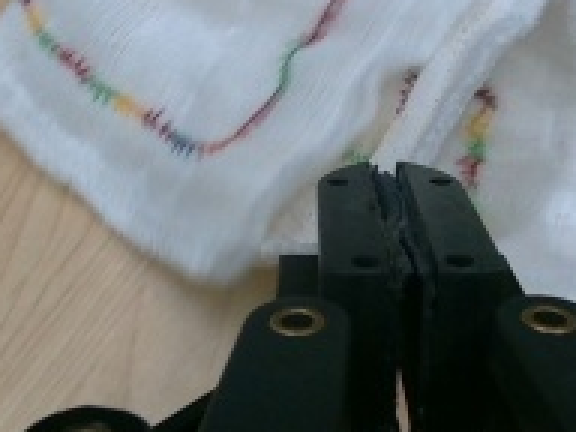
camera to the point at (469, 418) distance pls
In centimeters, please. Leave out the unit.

8.4

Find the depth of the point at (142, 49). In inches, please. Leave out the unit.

7.5

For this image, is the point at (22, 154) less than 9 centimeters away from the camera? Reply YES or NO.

NO

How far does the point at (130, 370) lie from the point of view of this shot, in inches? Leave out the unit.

6.1

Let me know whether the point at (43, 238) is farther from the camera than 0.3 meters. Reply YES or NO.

NO

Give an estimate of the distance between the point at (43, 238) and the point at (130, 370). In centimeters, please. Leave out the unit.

4.5

